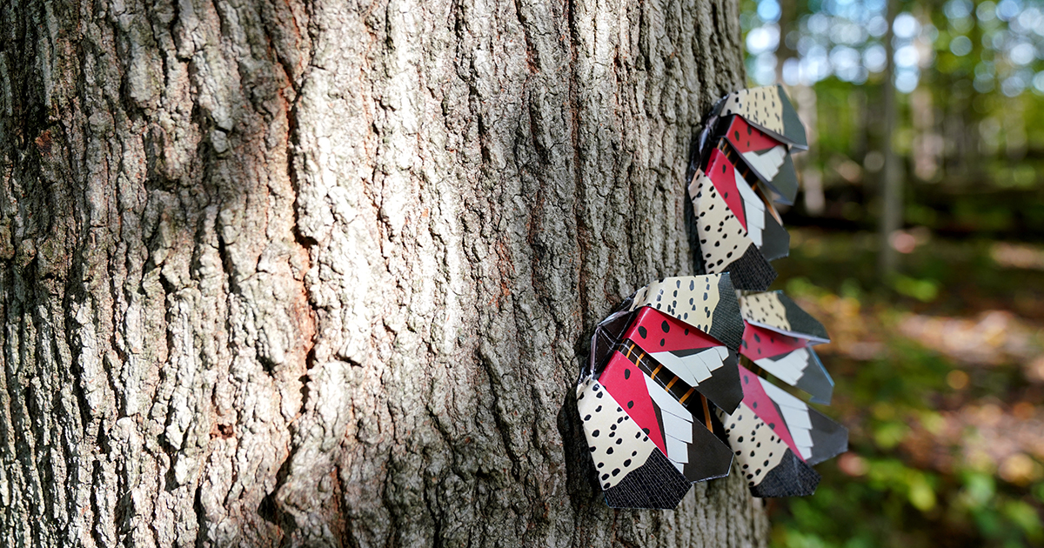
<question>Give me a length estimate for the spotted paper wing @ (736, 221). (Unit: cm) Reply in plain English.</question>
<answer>Measured along its longest side, the spotted paper wing @ (736, 221) is about 9.2 cm.</answer>
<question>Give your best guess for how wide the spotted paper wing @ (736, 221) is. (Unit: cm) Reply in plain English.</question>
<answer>The true width of the spotted paper wing @ (736, 221) is 5.0 cm.</answer>
